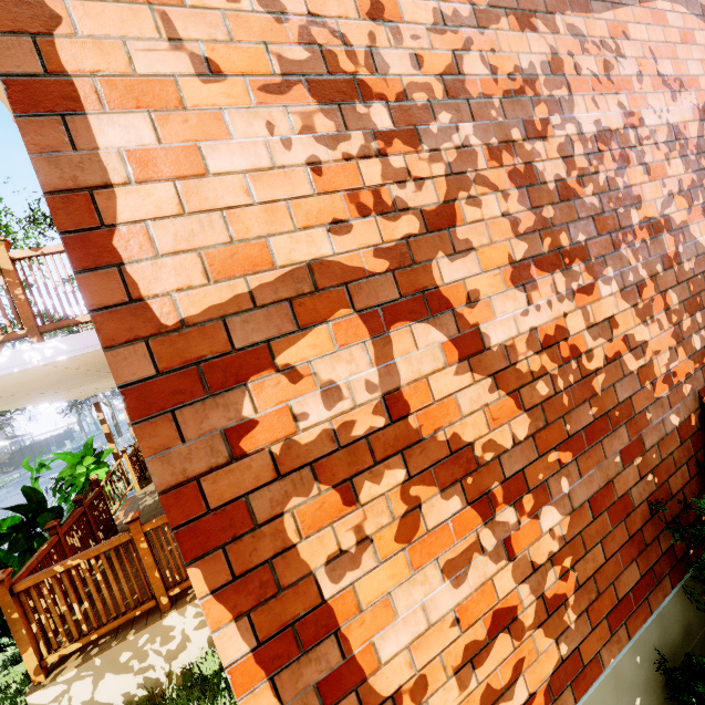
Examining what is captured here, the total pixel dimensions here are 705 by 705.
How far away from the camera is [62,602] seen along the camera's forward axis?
341 cm

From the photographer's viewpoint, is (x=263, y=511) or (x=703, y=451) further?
(x=703, y=451)

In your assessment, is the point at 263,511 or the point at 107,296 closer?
the point at 107,296

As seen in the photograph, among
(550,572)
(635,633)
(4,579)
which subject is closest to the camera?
(550,572)

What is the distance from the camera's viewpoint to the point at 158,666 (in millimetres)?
3616

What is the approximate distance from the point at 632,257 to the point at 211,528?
284 cm

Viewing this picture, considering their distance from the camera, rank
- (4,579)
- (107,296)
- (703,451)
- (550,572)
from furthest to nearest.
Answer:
1. (4,579)
2. (703,451)
3. (550,572)
4. (107,296)

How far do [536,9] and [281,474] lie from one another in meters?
2.95

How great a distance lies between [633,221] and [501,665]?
270 cm

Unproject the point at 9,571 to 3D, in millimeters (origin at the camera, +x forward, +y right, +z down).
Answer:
(3290, -3194, 2040)

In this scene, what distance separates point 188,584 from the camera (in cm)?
383

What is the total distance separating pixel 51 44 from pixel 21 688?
6.91 metres

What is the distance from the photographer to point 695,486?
7.93 feet

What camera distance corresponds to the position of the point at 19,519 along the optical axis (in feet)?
15.2

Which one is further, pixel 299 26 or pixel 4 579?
pixel 4 579

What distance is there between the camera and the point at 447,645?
154 centimetres

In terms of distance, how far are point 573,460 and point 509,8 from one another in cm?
258

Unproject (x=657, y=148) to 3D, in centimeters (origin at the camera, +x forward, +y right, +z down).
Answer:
(255, 219, -146)

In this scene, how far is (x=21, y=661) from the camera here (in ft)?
16.5

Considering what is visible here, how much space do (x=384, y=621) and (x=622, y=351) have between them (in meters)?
2.04

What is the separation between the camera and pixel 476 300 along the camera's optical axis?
1.75 meters

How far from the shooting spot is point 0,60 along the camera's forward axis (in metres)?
1.07

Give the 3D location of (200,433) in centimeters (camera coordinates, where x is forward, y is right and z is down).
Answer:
(121, -52, 28)
